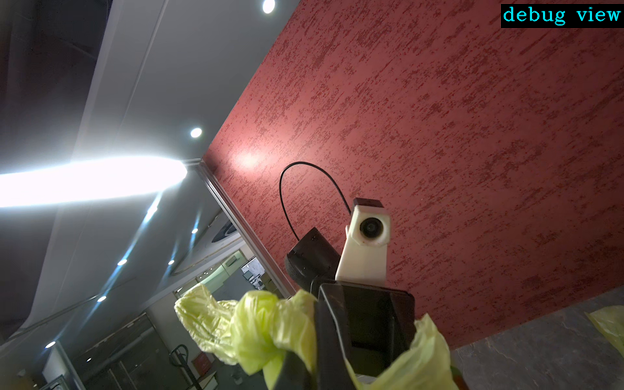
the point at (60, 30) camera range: 1395 millimetres.
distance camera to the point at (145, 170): 599 millimetres.
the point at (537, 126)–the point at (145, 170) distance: 943 millimetres.
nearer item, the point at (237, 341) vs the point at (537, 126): The point at (237, 341).
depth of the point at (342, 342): 137 millimetres.
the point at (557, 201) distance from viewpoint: 469 millimetres.
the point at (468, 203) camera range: 535 millimetres.
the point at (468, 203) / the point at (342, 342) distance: 547 millimetres.
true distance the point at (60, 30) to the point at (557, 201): 2509 millimetres.
